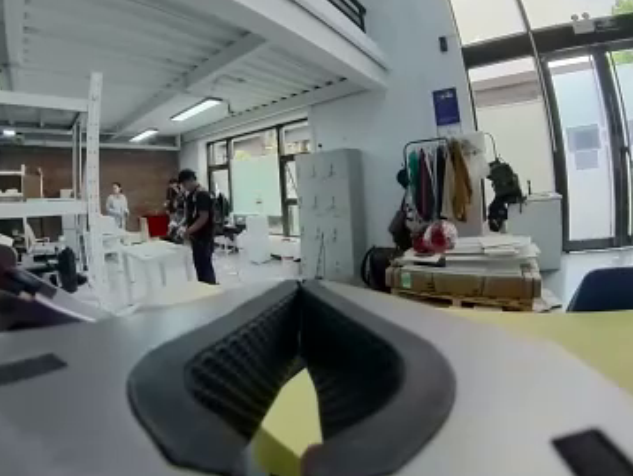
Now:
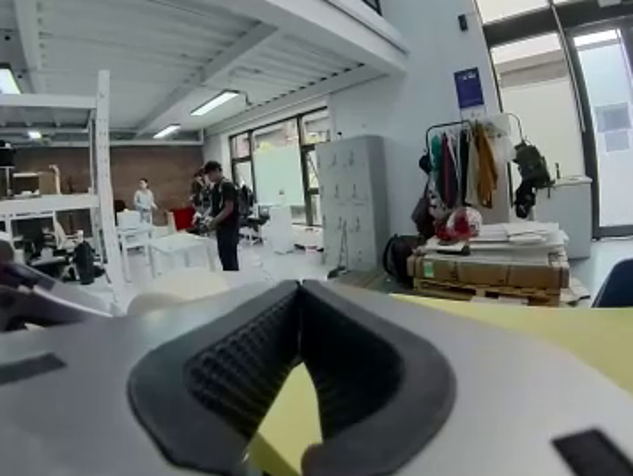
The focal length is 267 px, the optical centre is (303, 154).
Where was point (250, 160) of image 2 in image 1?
[227, 167]
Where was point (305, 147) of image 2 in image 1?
[283, 157]
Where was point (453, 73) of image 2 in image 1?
[432, 92]
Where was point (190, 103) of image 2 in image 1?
[170, 108]
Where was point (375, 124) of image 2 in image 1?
[355, 138]
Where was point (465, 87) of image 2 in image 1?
[443, 106]
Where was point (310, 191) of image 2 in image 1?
[287, 202]
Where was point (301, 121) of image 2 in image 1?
[280, 131]
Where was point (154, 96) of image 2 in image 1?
[135, 99]
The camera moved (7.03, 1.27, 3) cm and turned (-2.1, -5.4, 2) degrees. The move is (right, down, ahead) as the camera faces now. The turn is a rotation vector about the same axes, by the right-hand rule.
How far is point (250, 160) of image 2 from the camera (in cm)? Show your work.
Same point in image 1: (227, 167)
Lens distortion: small
Without the rotation = (227, 167) rotated by (2.1, 5.4, -2) degrees = (254, 159)
Parallax in x = 254 − 250 = 4 px, too small to triangulate
Depth ≈ 603.9 cm
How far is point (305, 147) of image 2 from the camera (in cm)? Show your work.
Same point in image 1: (283, 157)
Lens distortion: small
Without the rotation = (283, 157) rotated by (2.1, 5.4, -2) degrees = (308, 147)
Parallax in x = 308 − 305 = 3 px, too small to triangulate
Depth ≈ 500.7 cm
